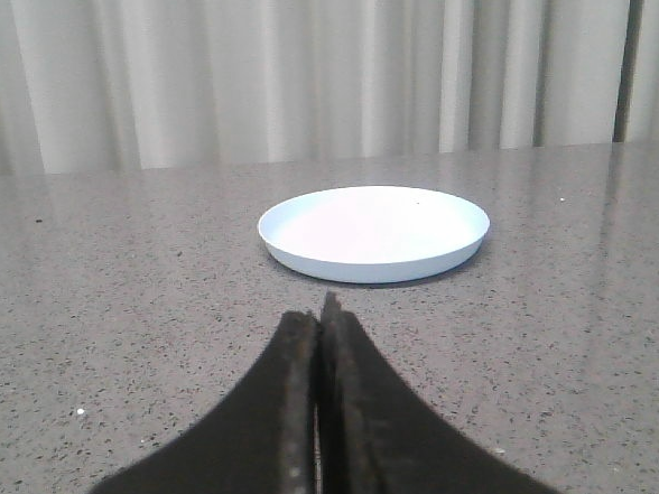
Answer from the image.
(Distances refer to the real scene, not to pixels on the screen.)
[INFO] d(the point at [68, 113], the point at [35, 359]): 507mm
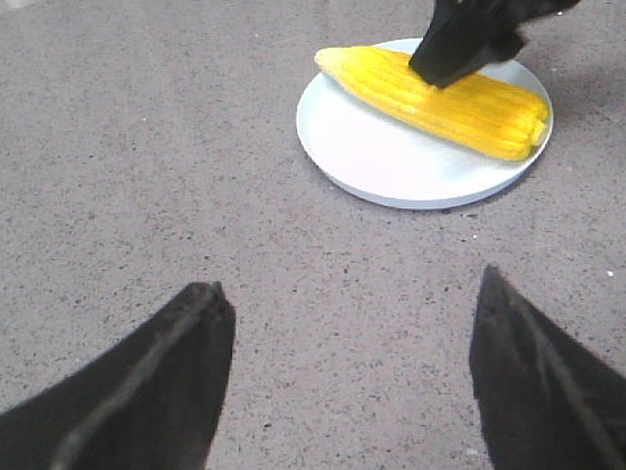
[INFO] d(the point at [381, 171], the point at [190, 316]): 351mm
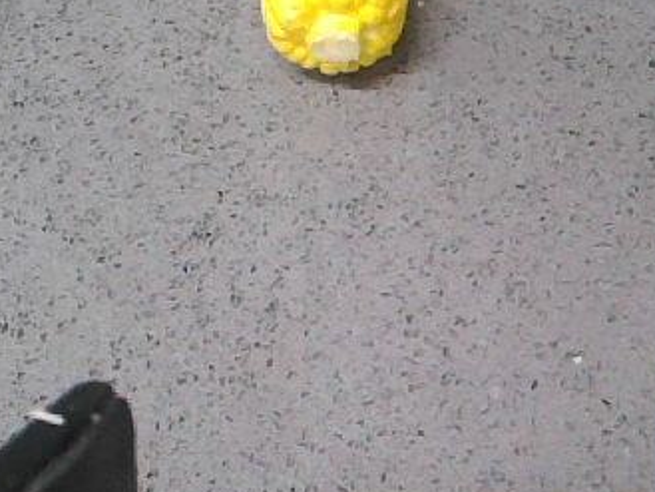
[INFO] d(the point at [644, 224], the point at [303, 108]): 120mm
